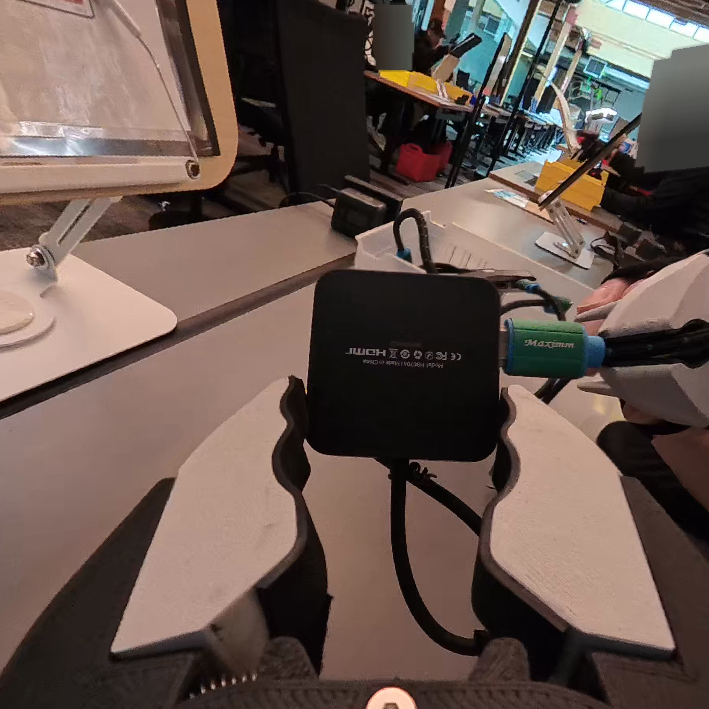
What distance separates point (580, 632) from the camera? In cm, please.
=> 5.3 centimetres or so.
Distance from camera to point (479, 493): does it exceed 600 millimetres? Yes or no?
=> no
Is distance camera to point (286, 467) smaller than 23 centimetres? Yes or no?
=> yes
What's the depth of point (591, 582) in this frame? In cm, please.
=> Depth: 6.0 centimetres.
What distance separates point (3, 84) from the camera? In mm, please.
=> It's roughly 254 millimetres from the lens.
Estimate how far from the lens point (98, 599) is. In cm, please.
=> Close to 6.7 centimetres.
